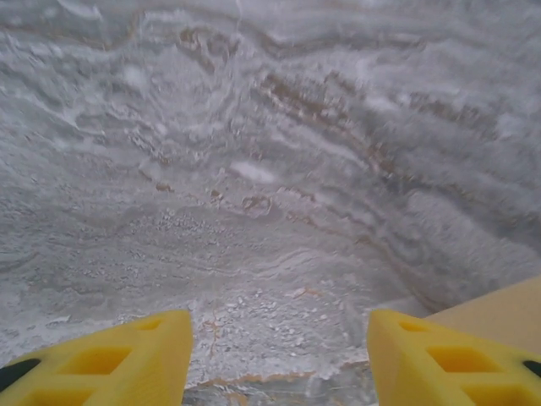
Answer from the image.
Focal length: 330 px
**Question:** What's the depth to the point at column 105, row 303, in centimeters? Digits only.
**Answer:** 18

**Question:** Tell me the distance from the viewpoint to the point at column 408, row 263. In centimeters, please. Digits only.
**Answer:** 26

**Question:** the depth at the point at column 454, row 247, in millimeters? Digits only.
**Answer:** 280

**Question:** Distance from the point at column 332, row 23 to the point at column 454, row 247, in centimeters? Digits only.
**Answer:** 25

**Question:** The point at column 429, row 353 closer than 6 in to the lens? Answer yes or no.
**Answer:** Yes.

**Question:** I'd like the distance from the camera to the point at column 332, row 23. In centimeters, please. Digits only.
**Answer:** 34

